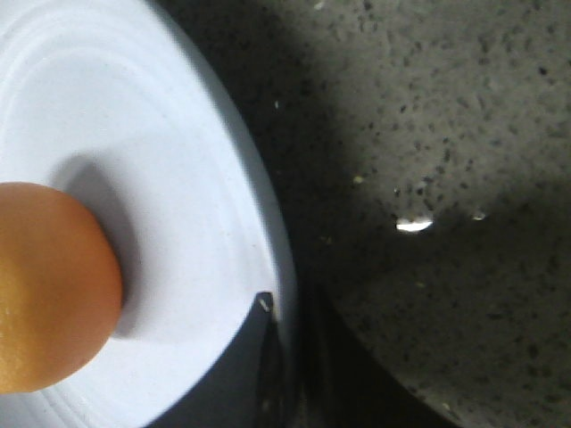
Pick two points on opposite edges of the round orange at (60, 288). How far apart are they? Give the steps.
Real size: about 6.3 cm
Edges: (60, 192), (60, 379)
Apparent size = 379 - 192 = 187 px
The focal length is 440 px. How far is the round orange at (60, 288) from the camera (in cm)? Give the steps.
Depth = focal length * real size / apparent size = 440 * 6.3 / 187 = 14.8 cm
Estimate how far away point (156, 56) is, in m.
0.132
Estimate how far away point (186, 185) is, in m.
0.140
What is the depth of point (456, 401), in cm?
11.6
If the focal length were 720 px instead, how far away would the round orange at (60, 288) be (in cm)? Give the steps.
Depth = focal length * real size / apparent size = 720 * 6.3 / 187 = 24.3 cm
